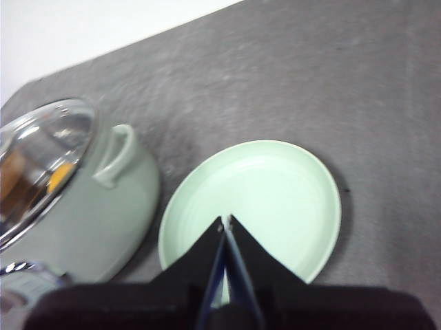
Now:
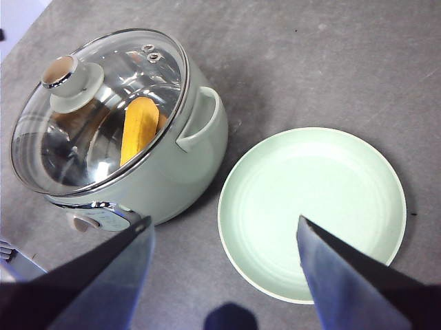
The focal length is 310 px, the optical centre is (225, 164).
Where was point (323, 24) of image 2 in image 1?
[226, 75]
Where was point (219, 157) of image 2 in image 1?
[152, 198]
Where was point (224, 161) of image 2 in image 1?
[160, 207]
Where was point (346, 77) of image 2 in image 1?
[256, 105]
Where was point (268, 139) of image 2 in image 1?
[198, 168]
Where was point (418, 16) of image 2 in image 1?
[299, 48]
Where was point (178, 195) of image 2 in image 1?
[111, 244]
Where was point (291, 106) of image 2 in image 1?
[215, 141]
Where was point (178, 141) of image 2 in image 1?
[94, 176]
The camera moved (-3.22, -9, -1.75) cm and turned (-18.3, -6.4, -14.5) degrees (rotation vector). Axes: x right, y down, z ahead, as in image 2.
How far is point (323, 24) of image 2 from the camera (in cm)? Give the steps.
Match in image 1: (226, 75)
Lens distortion: small
Corrected for the turn = (226, 75) rotated by (18.3, 6.4, 14.5) degrees = (304, -40)
Disparity in y = -40 - 24 = -64 px
Pixels from centre = -40 - 164 = -204 px
Depth = (focal length * move down - pixels from centre * move ahead) / disparity = (310 * (-9) - (-204) * (-1.75)) / (-64) = (-2790 - 357) / (-64) = -3147 / (-64) = 49.2 cm
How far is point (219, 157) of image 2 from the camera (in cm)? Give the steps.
Match in image 1: (152, 198)
Lens distortion: small
Corrected for the turn = (152, 198) rotated by (18.3, 6.4, 14.5) degrees = (193, 84)
Disparity in y = 84 - 157 = -73 px
Pixels from centre = 84 - 164 = -80 px
Depth = (focal length * move down - pixels from centre * move ahead) / disparity = (310 * (-9) - (-80) * (-1.75)) / (-73) = (-2790 - 140) / (-73) = -2930 / (-73) = 40.1 cm
